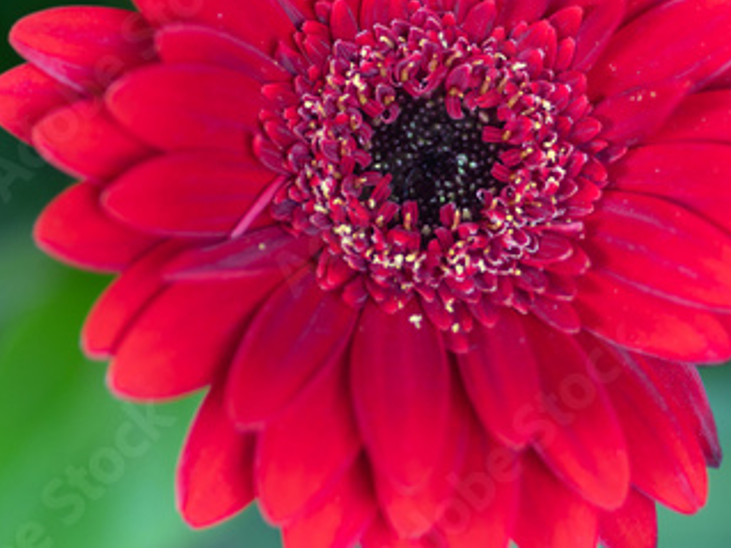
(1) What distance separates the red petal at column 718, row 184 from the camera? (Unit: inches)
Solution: roughly 6.1 in
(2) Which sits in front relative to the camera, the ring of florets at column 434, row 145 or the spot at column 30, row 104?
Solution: the spot at column 30, row 104
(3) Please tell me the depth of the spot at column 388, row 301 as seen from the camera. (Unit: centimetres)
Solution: roughly 16.4 cm
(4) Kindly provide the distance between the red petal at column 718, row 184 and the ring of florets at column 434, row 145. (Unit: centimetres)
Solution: roughly 3.7 cm
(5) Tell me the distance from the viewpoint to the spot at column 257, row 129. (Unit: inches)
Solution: roughly 6.4 in
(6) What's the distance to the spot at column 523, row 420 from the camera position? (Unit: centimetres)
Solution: roughly 15.1 cm
